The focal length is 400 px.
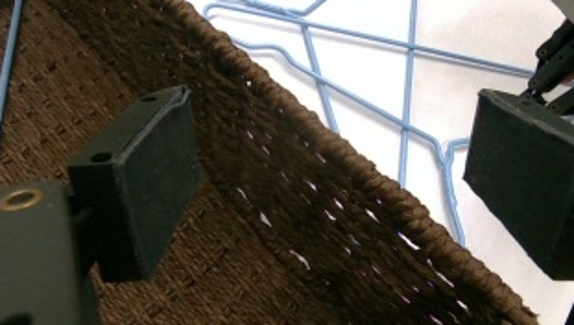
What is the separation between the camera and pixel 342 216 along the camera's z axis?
161 millimetres

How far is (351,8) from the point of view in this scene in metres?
0.37

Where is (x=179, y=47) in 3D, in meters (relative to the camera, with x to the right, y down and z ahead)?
(-0.048, -0.052, 0.183)

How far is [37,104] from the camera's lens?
0.27 m

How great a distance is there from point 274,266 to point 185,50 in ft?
0.42

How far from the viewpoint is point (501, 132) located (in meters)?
0.10

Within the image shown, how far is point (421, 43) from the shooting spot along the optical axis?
0.36 meters

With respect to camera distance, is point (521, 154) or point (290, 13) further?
point (290, 13)

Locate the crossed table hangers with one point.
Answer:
(353,32)

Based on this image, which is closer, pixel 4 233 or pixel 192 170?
pixel 4 233

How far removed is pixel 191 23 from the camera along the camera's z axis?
0.533 ft

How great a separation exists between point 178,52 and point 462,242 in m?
0.21

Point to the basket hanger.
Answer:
(0, 87)

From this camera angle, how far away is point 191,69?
7.40 inches

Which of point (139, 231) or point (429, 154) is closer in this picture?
point (139, 231)

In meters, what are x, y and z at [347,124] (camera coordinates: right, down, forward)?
(0.046, -0.028, 0.297)

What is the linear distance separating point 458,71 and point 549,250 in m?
0.30

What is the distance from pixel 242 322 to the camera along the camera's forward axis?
8.45 inches

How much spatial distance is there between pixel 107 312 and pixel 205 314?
0.158 ft
